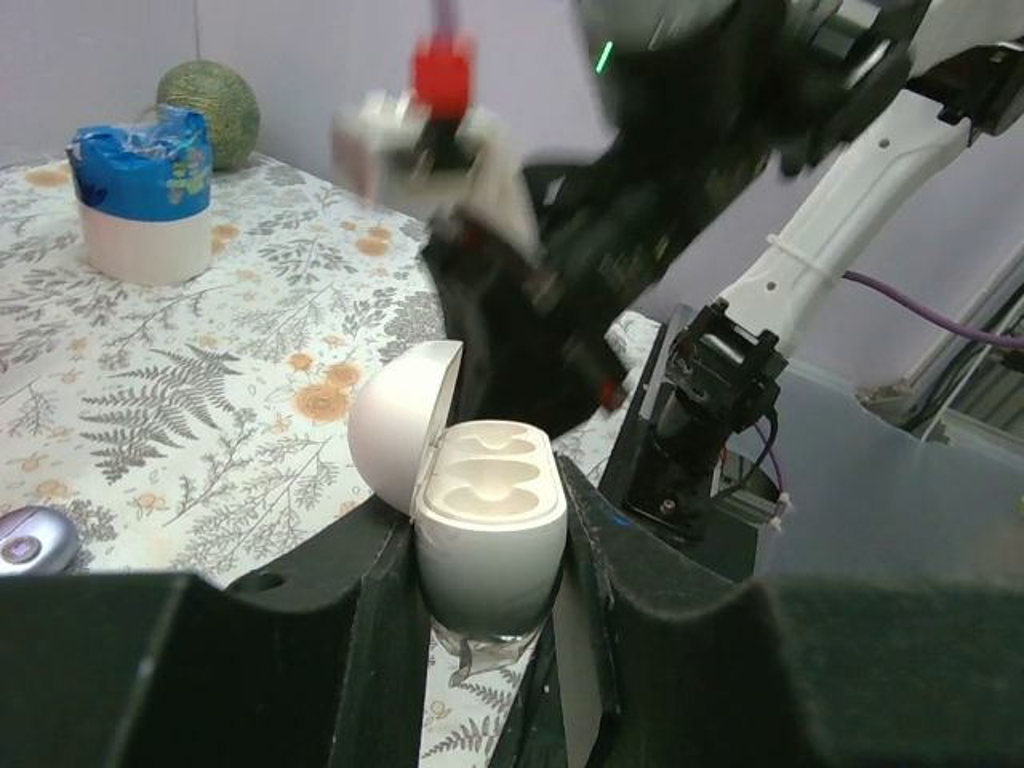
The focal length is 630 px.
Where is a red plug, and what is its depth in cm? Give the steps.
Position in the image: (442, 63)
Endpoints: (414, 77), (471, 80)
Span in pixels = sqrt((471 - 414)^2 + (80 - 77)^2) = 57 px
True span: about 1.7 cm
Depth = focal length * true span / span in pixels = 630 * 1.7 / 57 = 18.8 cm
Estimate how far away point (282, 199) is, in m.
0.77
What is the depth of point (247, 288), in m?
0.62
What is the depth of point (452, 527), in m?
0.09
